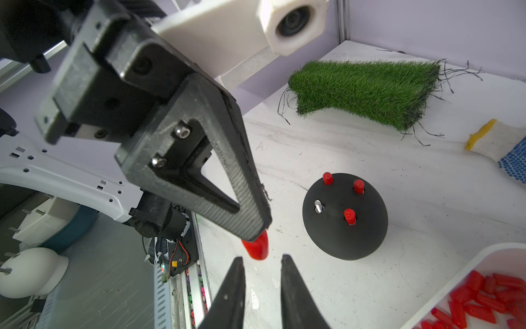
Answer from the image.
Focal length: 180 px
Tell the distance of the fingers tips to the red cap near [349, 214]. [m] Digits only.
0.166
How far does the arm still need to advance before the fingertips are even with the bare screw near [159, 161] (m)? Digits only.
0.025
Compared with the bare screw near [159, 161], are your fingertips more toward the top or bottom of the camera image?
bottom
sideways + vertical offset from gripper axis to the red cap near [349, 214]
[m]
0.107 right; 0.065 down
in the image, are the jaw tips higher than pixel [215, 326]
yes
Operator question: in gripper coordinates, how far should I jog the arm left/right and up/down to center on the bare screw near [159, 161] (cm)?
5.4 left; 4.3 up
